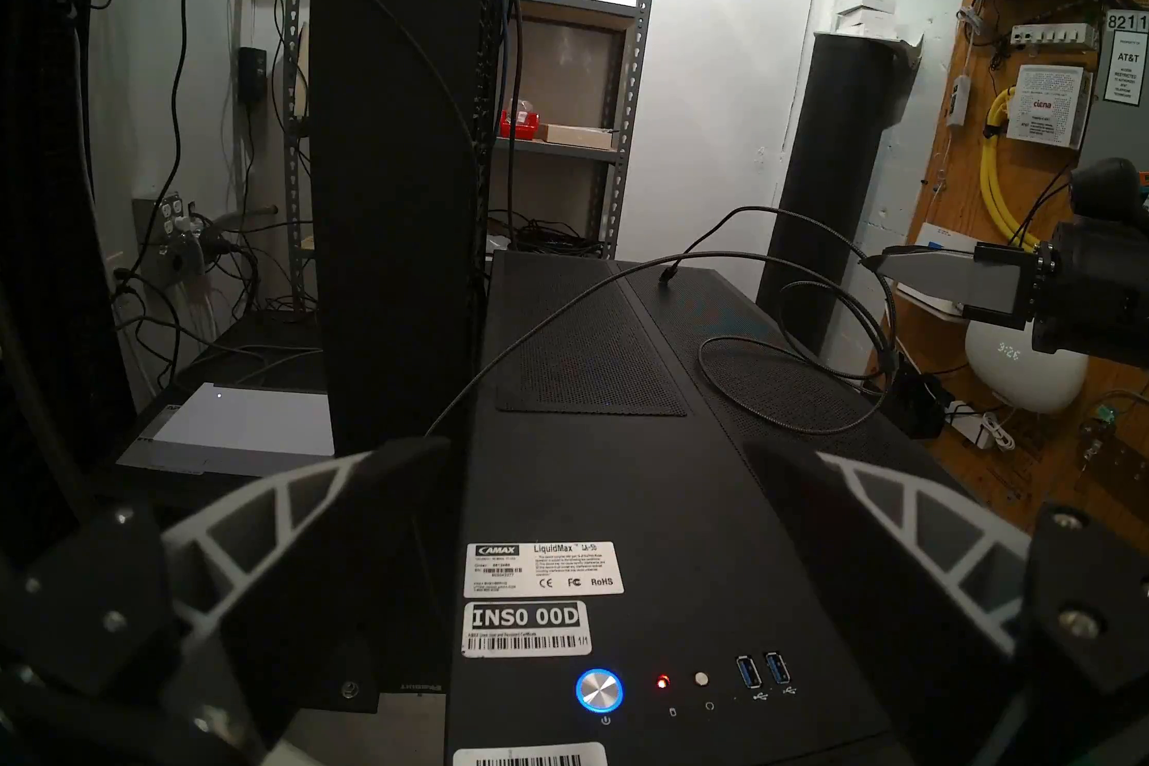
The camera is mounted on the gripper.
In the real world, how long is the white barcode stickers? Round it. about 7 centimeters
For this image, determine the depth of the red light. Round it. about 18 centimeters
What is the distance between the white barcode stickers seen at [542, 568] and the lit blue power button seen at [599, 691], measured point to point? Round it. about 6 centimeters
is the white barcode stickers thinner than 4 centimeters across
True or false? true
